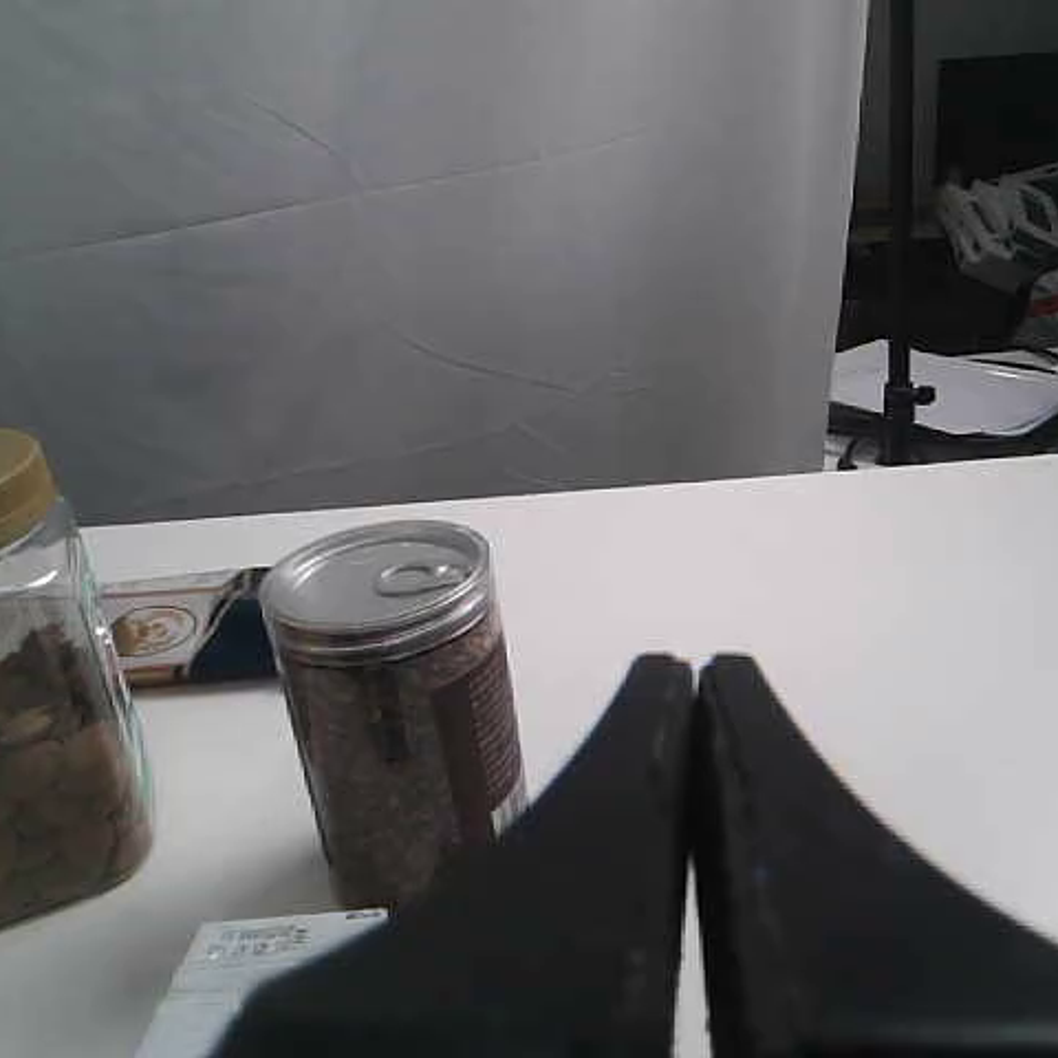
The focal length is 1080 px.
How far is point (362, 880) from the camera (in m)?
0.381
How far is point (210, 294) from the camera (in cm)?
100.8
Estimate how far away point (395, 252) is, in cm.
99.7
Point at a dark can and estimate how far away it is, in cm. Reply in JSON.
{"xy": [397, 697], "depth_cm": 34.8}
